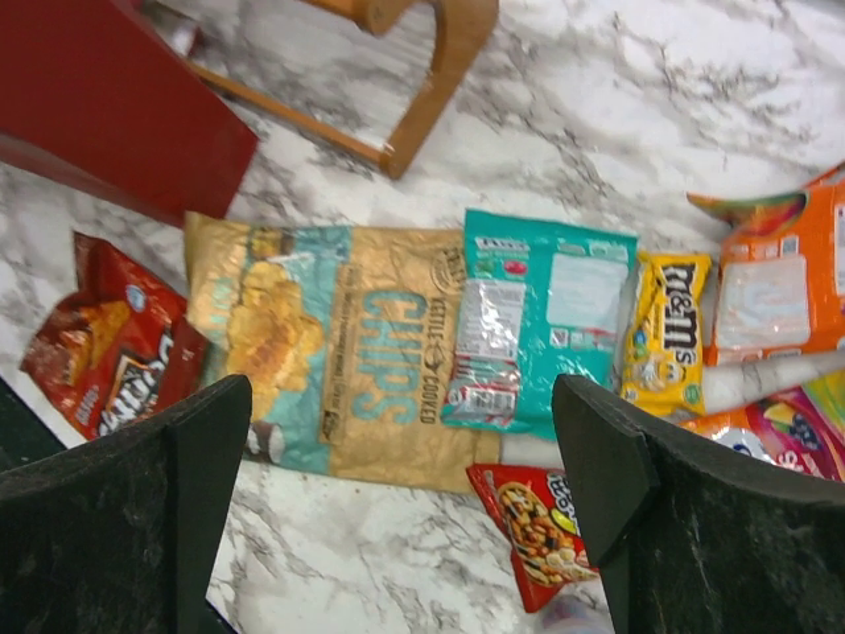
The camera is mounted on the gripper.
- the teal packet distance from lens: 38.9 cm
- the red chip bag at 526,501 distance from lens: 35.0 cm
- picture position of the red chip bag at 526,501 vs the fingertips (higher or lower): lower
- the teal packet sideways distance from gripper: 9.4 cm to the right
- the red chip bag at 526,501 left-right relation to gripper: right
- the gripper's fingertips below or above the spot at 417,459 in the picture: above
